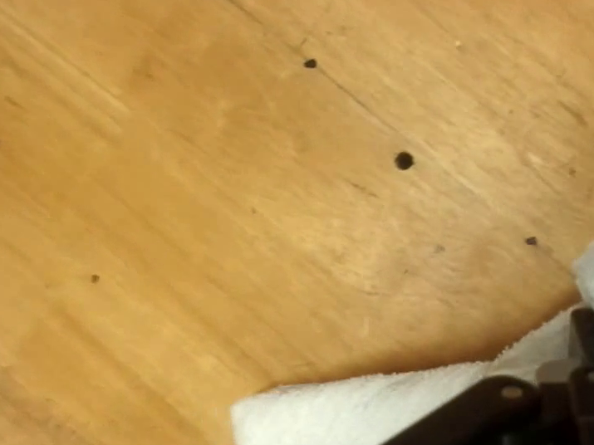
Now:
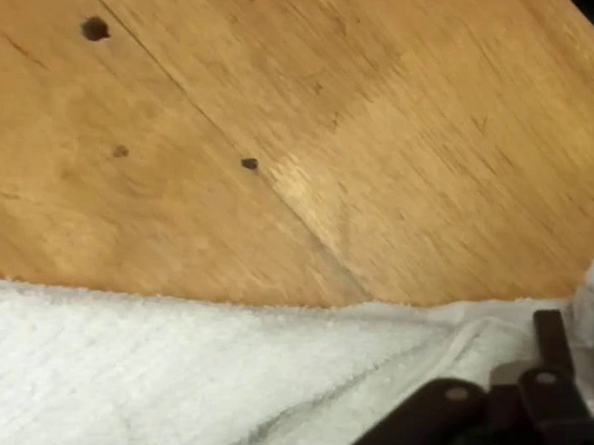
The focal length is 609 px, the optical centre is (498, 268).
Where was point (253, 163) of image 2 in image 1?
[534, 237]
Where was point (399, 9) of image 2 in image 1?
out of view
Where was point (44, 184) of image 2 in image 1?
[394, 277]
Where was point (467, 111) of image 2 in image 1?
out of view
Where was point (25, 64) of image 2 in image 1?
[365, 192]
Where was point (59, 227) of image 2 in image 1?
[410, 306]
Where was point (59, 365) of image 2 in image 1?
hidden
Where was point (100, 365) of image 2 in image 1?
hidden
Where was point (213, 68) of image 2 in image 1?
[492, 170]
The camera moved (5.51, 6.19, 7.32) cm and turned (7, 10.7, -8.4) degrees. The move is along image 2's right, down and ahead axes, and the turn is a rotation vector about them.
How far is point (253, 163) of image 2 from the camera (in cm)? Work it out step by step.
Same point in image 1: (534, 237)
Lens distortion: small
Without the rotation = (534, 237) rotated by (-7, -10.7, 8.4) degrees = (419, 309)
Parallax in x = 419 - 253 = 166 px
Pixels from centre = 419 - 498 = -79 px
Depth = (focal length × move right - pixels from centre × move ahead) / parallax = (609 × 5.51 - (-79) × 7.32) / 166 = (3355.59 - (-578.28)) / 166 = 3933.87 / 166 = 23.7 cm
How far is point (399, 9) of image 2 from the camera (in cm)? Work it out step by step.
Same point in image 1: out of view, so can't triangulate
Depth ≈ 25.0 cm
